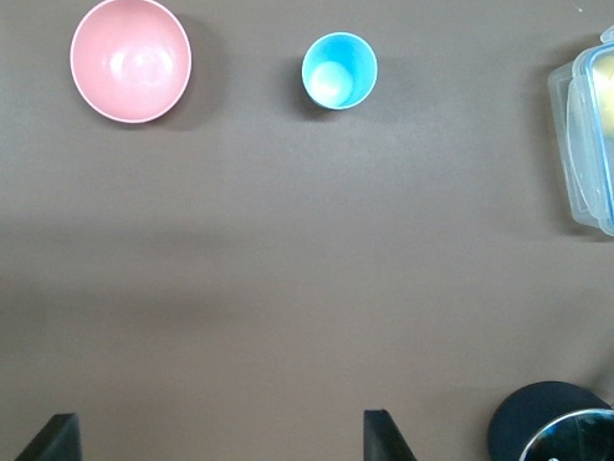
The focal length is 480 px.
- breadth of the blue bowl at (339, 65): 3.2 in
